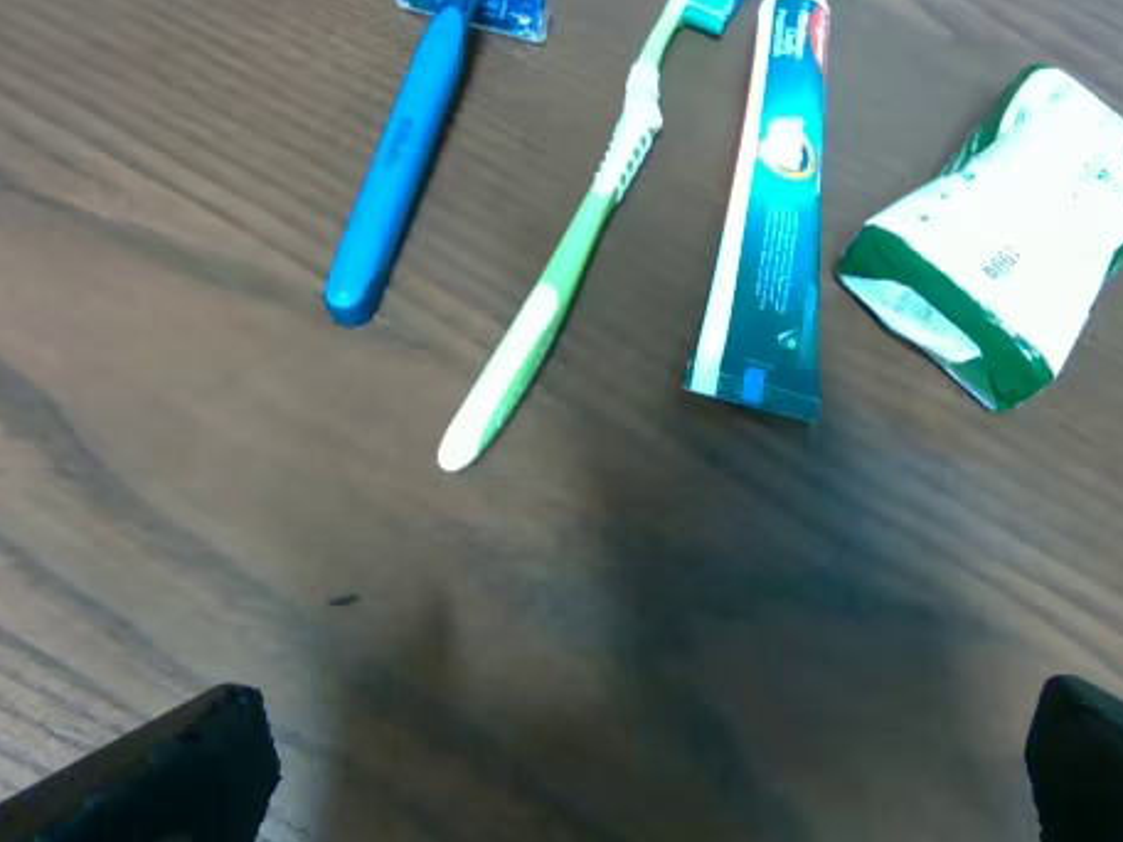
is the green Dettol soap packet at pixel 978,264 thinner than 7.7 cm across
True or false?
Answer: true
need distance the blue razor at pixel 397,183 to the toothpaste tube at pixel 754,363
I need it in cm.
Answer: approx. 9.7 cm
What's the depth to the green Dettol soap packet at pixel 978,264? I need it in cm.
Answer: approx. 18.3 cm
